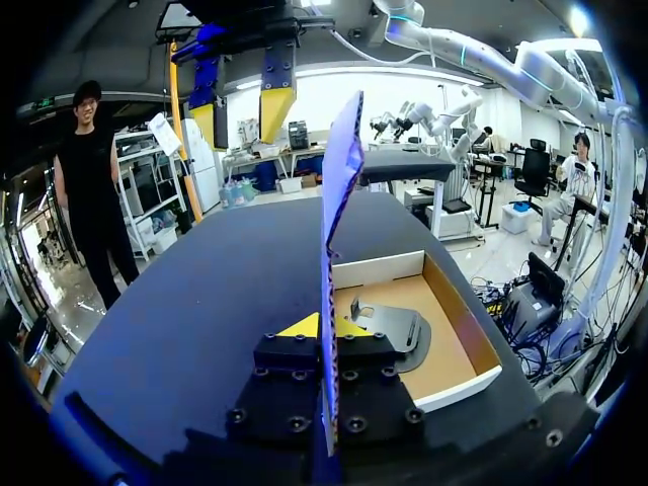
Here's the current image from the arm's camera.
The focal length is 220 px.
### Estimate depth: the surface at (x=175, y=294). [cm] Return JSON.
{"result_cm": 30.7}

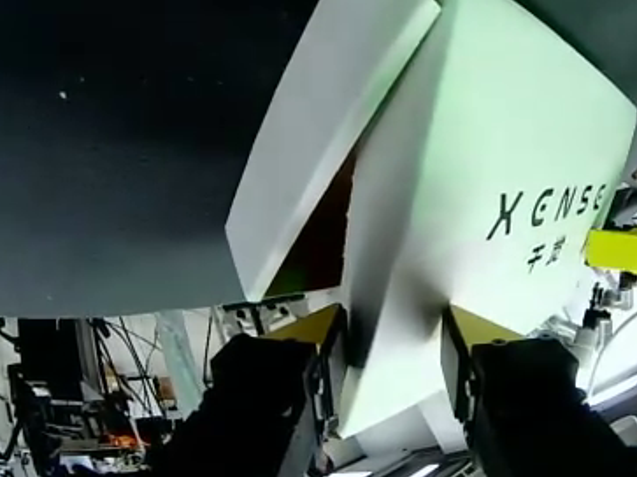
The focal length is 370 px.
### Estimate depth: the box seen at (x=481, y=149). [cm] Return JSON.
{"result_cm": 8.4}

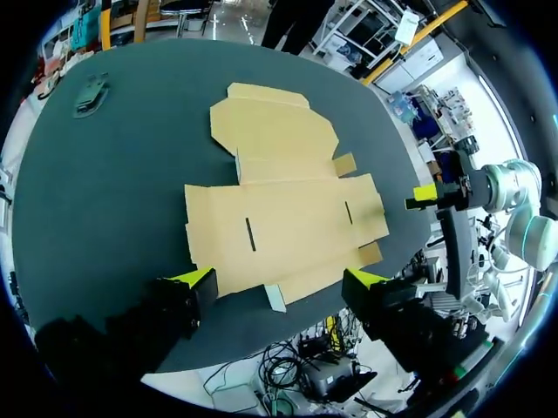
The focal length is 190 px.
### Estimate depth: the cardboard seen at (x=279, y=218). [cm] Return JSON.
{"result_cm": 26.3}

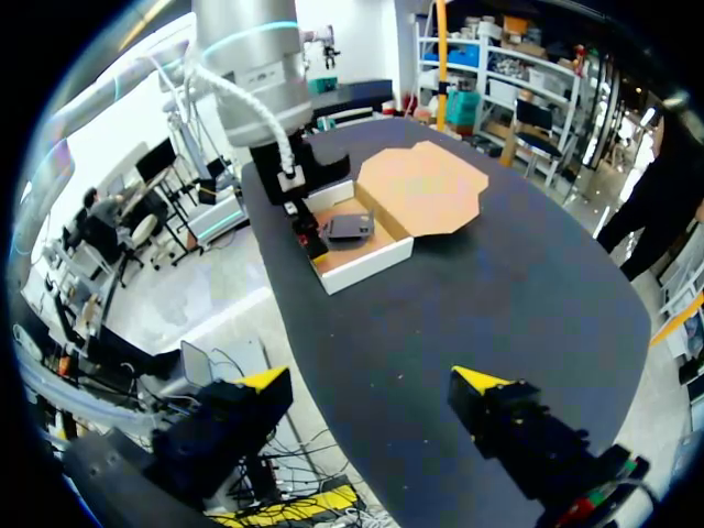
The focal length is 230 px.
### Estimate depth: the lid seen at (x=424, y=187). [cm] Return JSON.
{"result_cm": 37.0}

